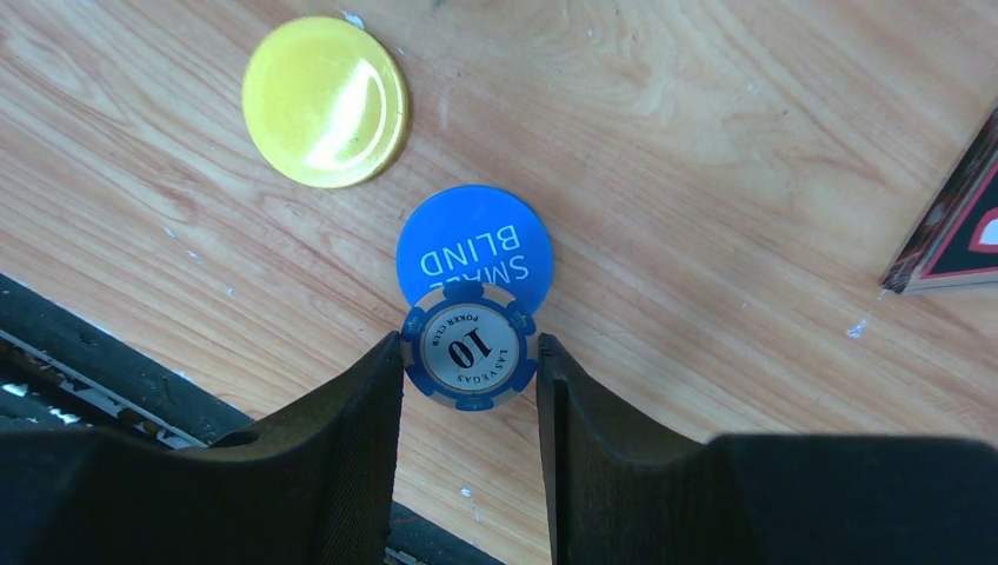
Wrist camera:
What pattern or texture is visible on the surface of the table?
Light brown wood grain
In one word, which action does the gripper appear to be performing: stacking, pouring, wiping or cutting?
Stacking
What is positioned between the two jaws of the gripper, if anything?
A poker chip
Before I do anything, I need to know how wide the yellow disc @ [326, 99] is.
5.0cm
